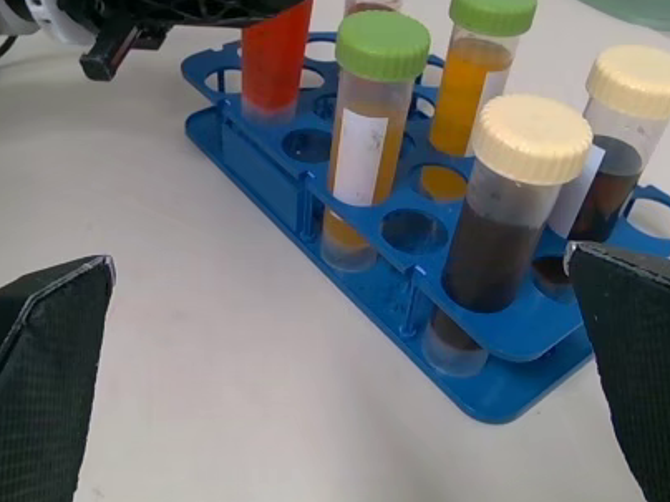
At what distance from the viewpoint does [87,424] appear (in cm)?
8.6

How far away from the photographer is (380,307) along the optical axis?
29.1 centimetres

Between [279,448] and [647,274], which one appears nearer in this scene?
[647,274]

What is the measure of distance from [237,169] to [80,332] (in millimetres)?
263

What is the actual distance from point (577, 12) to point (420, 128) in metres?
0.312

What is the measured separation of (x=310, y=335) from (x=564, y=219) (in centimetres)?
11.5

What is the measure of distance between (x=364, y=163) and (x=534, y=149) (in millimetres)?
84

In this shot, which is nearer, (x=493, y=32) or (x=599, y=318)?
(x=599, y=318)

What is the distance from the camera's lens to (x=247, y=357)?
0.271 meters

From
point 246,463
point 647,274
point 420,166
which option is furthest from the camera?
point 420,166

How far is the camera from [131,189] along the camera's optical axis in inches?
13.26

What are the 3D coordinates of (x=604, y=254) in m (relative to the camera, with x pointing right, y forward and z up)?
(0.038, 0.095, 0.000)

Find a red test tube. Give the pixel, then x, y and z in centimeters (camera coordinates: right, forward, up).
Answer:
[279,24], at (-2.4, 28.3, 10.0)

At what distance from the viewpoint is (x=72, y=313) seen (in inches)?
3.21

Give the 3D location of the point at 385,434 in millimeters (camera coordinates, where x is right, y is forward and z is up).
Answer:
(19, 252, -69)

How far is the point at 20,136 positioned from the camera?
0.358 metres

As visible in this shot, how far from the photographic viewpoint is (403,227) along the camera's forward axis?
0.283 meters

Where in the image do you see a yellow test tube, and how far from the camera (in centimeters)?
[476, 80], 28.9 centimeters

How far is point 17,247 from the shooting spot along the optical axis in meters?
0.300
